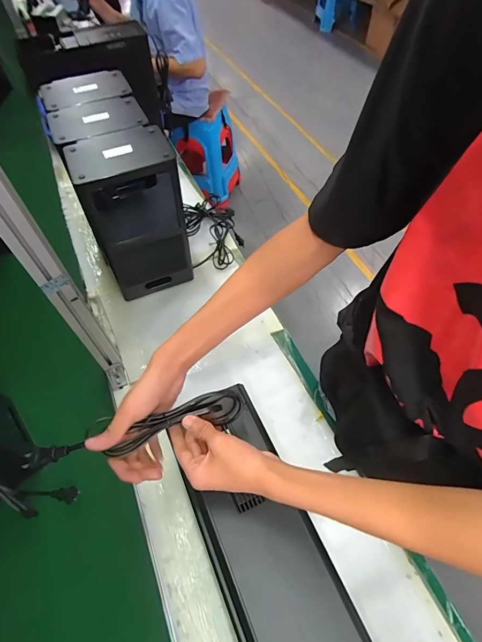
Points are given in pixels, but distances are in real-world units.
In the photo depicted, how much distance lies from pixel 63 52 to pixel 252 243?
133.9 centimetres

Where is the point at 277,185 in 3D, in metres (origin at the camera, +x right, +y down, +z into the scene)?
(0.236, -0.898, 2.314)

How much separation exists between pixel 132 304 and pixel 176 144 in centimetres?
133.2

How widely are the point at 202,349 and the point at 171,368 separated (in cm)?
4.5

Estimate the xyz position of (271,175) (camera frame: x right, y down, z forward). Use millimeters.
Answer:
(197, -950, 2277)

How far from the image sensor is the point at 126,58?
1.022 metres

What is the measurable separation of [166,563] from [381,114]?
0.693 meters

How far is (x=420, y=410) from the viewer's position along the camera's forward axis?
352 millimetres

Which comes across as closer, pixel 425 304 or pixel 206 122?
pixel 425 304

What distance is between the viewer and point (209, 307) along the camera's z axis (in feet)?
1.406

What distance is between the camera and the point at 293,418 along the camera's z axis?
0.738 meters

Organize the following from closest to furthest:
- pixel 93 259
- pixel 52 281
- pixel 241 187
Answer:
1. pixel 52 281
2. pixel 93 259
3. pixel 241 187

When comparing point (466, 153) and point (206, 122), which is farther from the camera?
point (206, 122)

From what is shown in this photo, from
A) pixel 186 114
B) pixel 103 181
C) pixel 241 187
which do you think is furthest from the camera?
pixel 241 187

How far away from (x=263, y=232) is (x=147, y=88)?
4.036 ft

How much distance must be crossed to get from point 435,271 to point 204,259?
0.725 metres

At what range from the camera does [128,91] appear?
0.768 m

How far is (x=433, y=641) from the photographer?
55.7cm

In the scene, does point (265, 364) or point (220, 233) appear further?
point (220, 233)

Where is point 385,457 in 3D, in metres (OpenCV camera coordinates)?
(0.170, 0.162, 0.422)

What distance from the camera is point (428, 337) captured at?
0.333 m

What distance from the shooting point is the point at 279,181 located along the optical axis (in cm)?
231.4

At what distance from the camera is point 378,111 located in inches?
10.97
